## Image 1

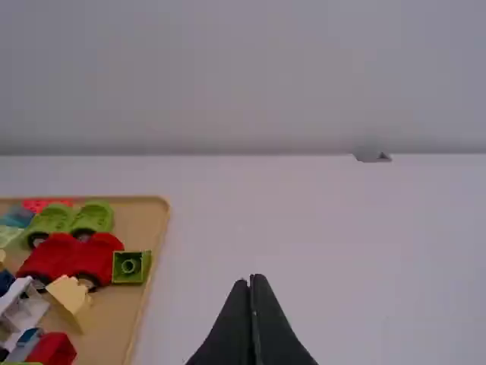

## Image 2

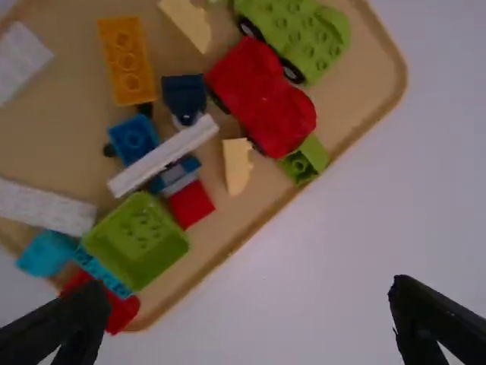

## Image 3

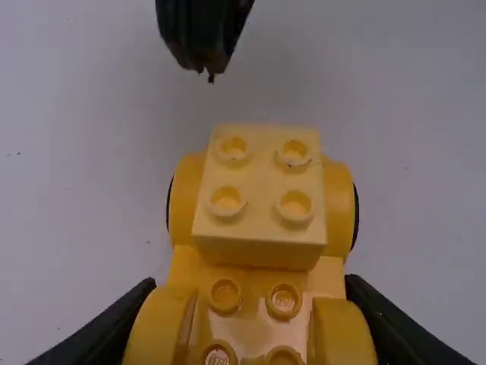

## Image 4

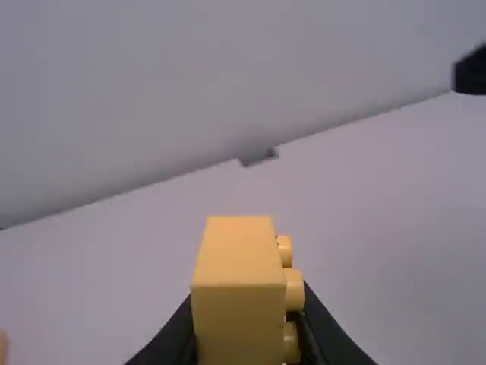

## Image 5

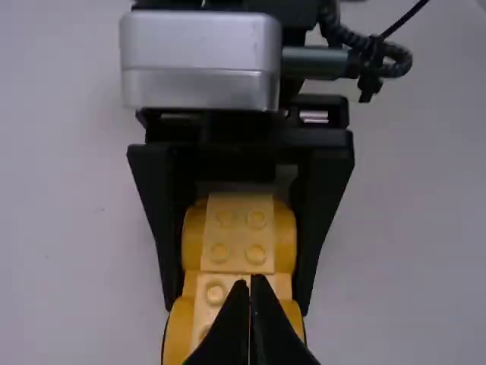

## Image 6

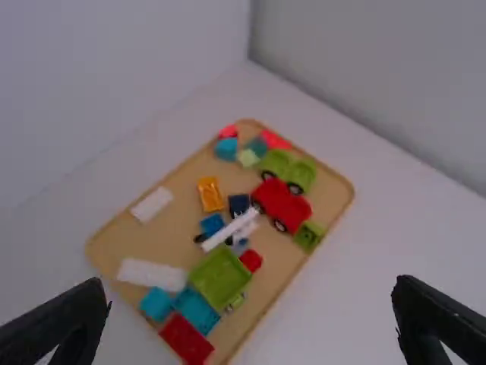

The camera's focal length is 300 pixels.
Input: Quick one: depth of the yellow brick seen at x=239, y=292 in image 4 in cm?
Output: 6.0 cm.
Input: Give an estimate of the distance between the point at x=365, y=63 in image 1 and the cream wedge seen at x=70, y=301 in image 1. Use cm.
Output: 54.3 cm.
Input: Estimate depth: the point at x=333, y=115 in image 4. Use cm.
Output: 56.1 cm.
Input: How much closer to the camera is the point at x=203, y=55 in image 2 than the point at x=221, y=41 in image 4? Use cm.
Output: 14.5 cm.
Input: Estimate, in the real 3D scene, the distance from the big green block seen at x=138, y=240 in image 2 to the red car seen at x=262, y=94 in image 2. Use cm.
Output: 15.8 cm.
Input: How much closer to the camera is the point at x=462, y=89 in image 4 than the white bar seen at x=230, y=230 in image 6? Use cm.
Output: 27.7 cm.
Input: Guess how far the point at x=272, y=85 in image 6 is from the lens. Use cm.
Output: 67.7 cm.
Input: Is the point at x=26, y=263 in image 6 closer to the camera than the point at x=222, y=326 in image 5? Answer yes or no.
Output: No.
